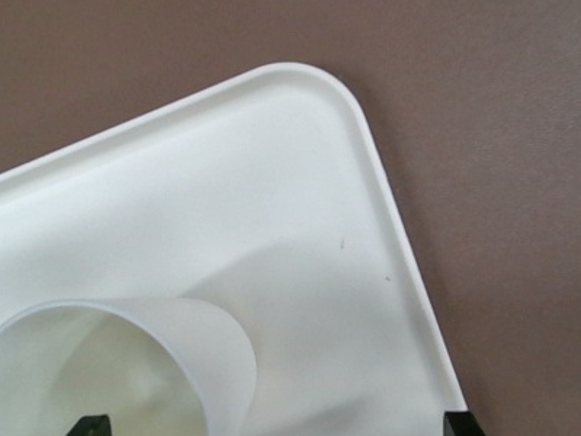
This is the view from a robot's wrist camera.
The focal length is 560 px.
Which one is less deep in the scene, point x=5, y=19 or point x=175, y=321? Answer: point x=175, y=321
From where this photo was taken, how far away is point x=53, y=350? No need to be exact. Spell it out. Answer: nineteen centimetres
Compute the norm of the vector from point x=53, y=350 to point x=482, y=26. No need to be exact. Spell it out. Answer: twenty centimetres
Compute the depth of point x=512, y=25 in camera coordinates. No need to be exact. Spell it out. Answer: twenty-one centimetres
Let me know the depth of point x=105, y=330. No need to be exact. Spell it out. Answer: twenty-one centimetres
